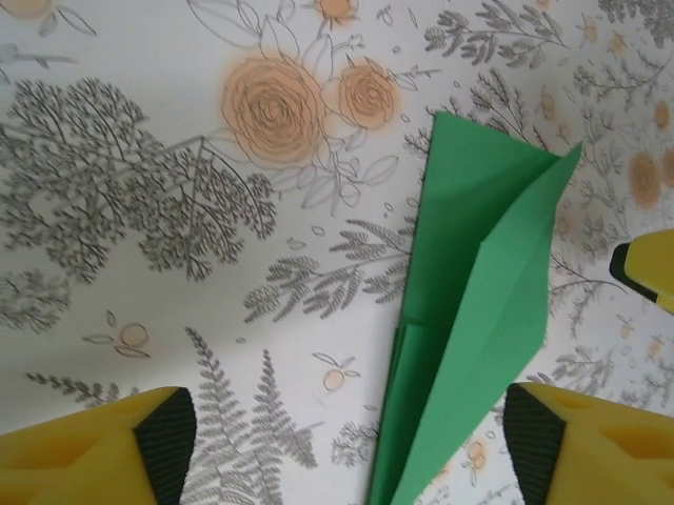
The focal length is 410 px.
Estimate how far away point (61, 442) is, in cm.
7.1
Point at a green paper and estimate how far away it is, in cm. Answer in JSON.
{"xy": [474, 318], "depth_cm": 16.4}
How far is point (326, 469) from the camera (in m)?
0.157
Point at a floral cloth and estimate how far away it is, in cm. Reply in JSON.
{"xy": [214, 158], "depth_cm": 14.0}
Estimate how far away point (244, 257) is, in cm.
14.4
